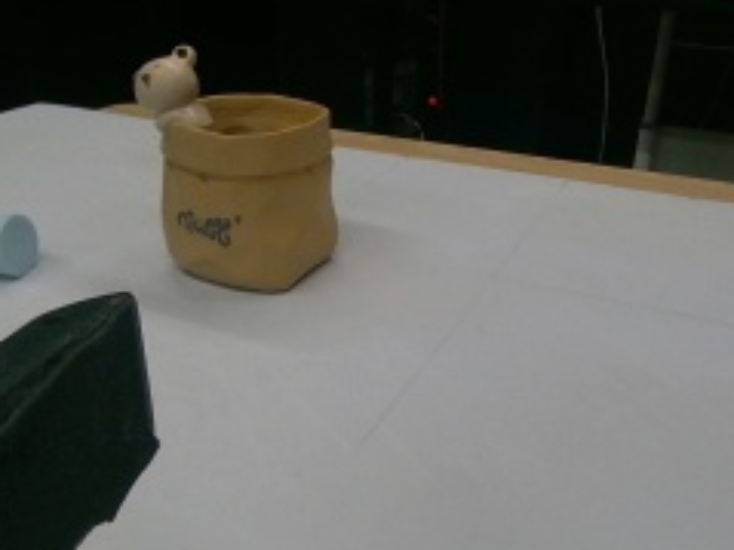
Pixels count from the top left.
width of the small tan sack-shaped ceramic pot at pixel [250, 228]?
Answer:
7.6 cm, roughly.
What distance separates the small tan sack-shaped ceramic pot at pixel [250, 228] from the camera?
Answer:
Around 29.6 cm.
